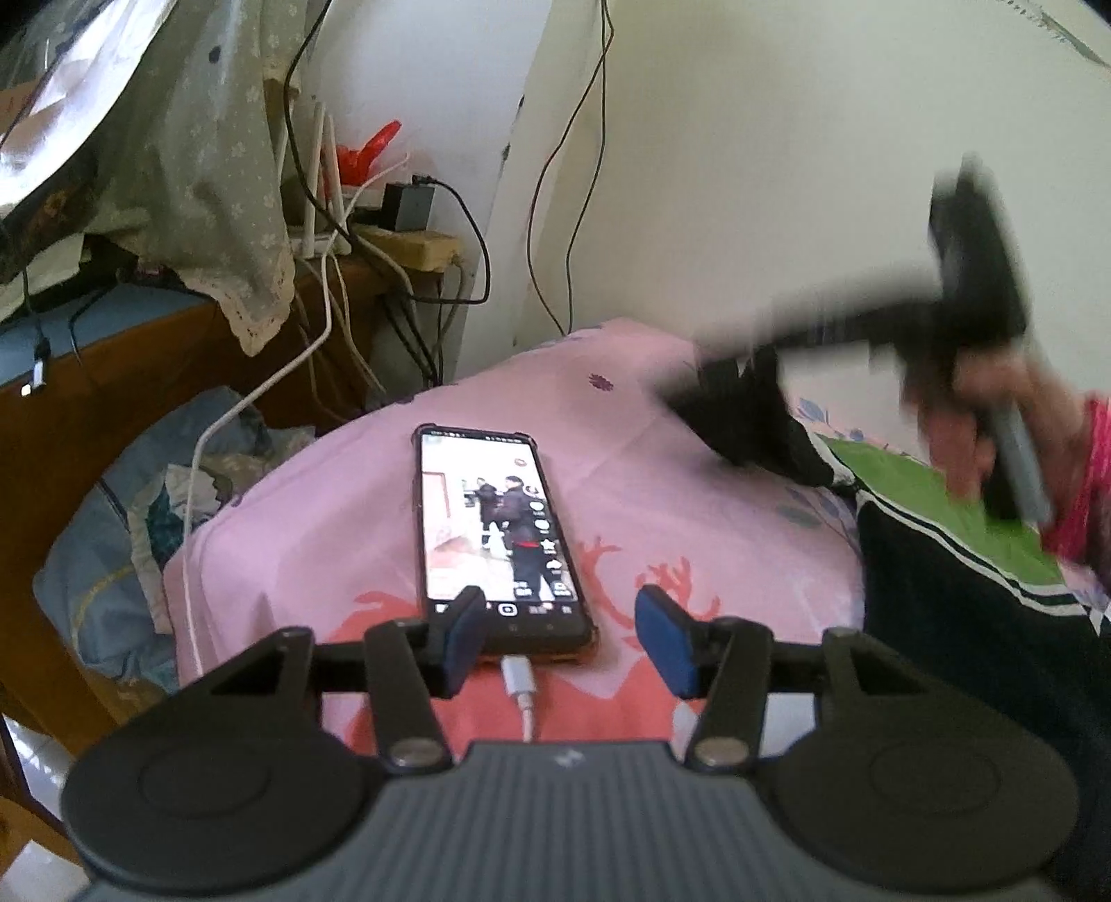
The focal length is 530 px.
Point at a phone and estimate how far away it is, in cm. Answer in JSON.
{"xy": [487, 524], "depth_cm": 26.2}
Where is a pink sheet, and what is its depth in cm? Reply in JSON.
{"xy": [318, 549], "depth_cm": 22.9}
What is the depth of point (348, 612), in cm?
20.7
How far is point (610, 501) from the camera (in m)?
0.318
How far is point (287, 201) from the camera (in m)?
0.419
